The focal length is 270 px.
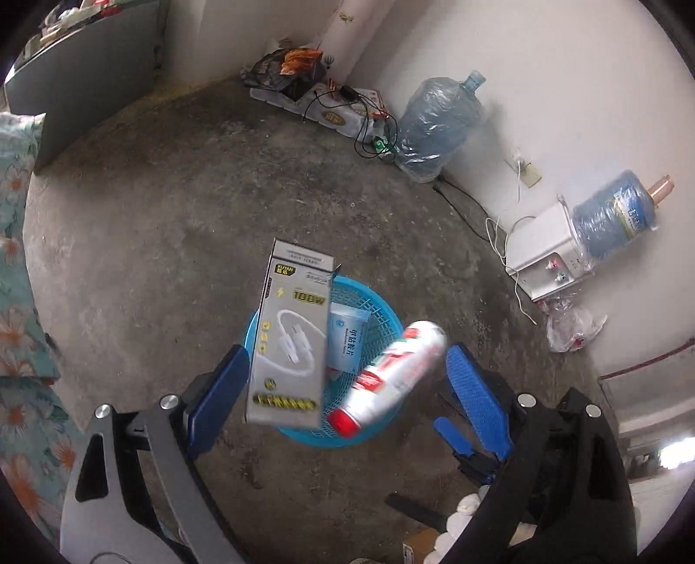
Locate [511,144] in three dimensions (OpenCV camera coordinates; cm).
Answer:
(68.7, -55.7, 87.6)

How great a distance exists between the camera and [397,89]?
941 mm

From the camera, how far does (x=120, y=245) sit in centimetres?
45.1

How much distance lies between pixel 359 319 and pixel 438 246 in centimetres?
63.7

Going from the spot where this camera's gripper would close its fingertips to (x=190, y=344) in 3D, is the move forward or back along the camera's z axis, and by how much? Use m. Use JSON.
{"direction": "forward", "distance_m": 0.331}

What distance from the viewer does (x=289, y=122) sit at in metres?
0.829

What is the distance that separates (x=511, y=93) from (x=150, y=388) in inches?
56.87

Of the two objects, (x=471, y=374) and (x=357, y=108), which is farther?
(x=357, y=108)

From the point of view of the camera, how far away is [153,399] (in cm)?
38.2

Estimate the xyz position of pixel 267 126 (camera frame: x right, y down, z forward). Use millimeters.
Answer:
(-278, -510, 776)

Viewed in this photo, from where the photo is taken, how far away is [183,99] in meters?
0.674

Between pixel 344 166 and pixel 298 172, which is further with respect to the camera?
pixel 344 166

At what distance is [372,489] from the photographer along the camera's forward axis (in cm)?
48.6

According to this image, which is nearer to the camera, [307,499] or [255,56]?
[307,499]

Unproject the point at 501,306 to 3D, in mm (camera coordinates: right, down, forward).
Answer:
(599, 120, 932)

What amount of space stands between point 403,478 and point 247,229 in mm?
742

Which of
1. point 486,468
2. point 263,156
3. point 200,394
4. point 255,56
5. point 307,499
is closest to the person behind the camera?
point 200,394

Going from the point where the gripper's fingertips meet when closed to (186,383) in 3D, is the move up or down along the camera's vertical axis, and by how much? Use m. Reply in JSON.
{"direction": "down", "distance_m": 0.179}

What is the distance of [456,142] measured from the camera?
849 mm

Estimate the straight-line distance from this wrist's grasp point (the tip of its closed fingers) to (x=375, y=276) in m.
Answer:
0.593

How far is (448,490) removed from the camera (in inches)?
21.56

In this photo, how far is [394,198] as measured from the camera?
88.4cm

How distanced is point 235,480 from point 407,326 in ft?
1.881

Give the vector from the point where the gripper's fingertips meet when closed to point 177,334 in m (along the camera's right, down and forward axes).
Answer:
(-0.353, 0.085, 0.325)

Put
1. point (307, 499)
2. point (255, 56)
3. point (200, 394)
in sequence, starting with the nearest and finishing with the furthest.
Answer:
point (200, 394) → point (307, 499) → point (255, 56)

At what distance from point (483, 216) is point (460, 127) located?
0.488 m

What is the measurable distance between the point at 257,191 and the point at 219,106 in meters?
0.437
